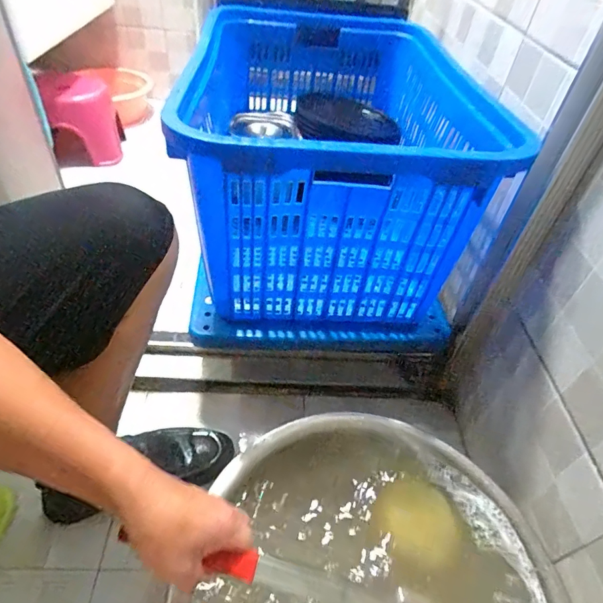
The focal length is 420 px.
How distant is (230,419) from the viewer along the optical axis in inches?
32.99

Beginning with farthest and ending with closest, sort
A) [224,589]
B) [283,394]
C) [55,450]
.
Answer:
[283,394] → [224,589] → [55,450]

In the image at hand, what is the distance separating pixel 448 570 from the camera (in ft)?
1.80

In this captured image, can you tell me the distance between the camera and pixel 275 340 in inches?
28.67

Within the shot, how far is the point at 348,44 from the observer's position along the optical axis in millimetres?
967

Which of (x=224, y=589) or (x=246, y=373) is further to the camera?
(x=246, y=373)

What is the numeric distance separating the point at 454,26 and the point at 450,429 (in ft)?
3.01

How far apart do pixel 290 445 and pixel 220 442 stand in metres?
0.15

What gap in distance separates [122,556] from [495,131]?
0.85 meters

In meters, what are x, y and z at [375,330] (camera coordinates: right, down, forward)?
(0.129, 0.051, 0.741)

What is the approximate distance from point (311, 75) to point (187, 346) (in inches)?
28.77

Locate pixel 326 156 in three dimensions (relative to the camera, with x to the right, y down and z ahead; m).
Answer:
(0.029, -0.169, 0.479)

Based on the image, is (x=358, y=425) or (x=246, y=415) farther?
(x=246, y=415)

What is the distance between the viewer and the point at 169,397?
0.83 metres

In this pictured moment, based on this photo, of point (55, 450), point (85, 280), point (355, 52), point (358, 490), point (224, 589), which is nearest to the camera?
point (55, 450)

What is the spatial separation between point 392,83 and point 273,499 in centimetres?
94.1

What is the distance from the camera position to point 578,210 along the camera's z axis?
53.9 centimetres

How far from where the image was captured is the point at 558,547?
57.8 cm

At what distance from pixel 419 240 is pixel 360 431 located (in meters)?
0.30

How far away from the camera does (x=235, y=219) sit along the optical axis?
55.6 cm

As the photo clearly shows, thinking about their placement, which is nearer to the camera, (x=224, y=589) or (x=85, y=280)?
(x=85, y=280)

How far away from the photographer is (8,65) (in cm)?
43.0

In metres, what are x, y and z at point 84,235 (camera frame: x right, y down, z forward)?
(-0.223, -0.068, 0.424)
